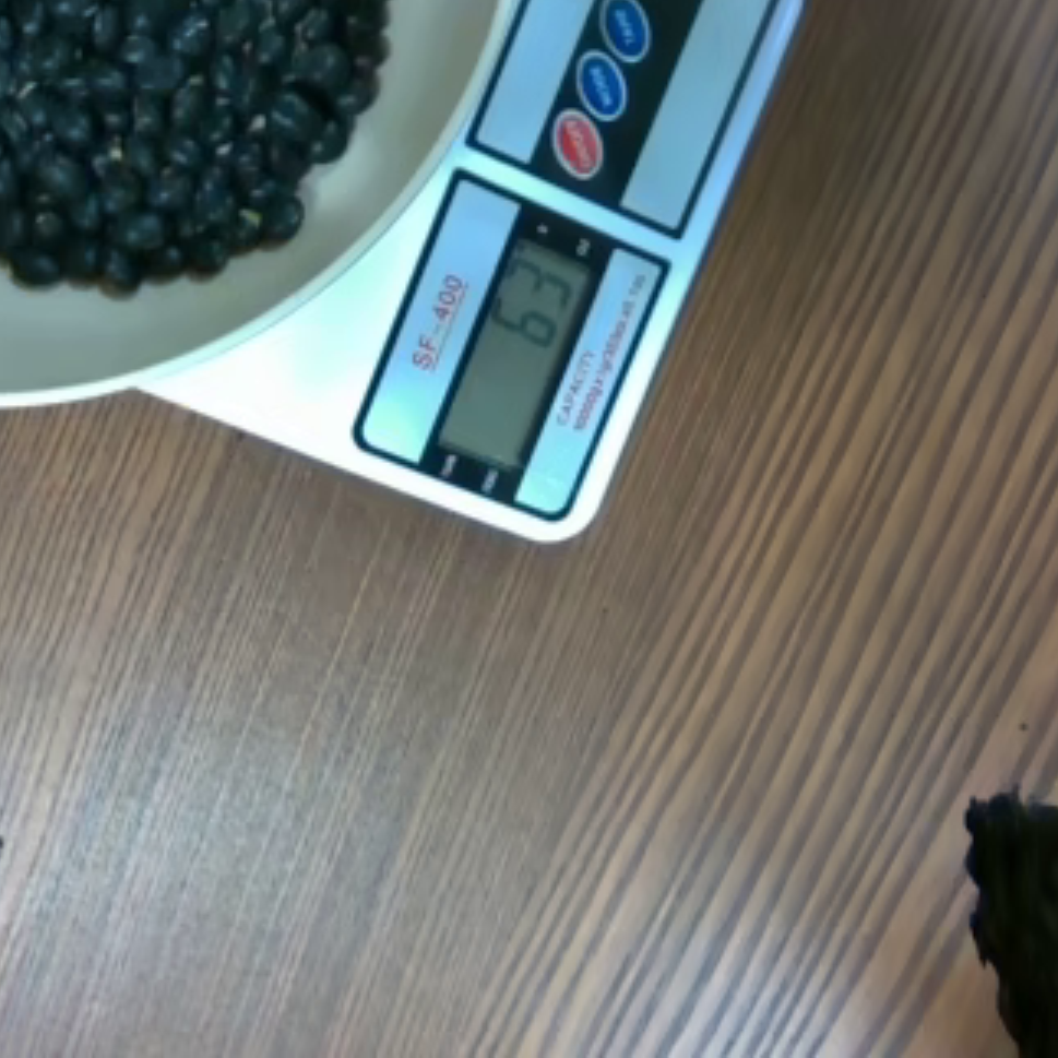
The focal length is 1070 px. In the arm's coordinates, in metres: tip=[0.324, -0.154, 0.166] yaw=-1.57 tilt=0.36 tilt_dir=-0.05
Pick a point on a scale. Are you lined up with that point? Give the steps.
Scale: pixel (456, 375)
Where the gripper would land: (491, 539)
Offset right in the picture ≈ -0.009 m
Offset up in the picture ≈ 0.042 m
Picture right, in the arm's axes = (cos(yaw), sin(yaw)) = (cos(-1.57), sin(-1.57)) = (0.001, -1.000)
Picture up, in the arm's axes = (-sin(yaw), cos(yaw)) = (1.000, 0.001)
Move = offset right * picture right + offset up * picture up = -0.009 * (0.001, -1.000) + 0.042 * (1.000, 0.001) = (0.042, 0.009) m
Target = tip + move = (0.324, -0.154) + (0.042, 0.009) = (0.366, -0.145) m
Distance to move = sqrt(0.042^2 + 0.009^2) = 0.043 m
Lined up (within 0.02 m)? 0.043 >= 0.02, so no
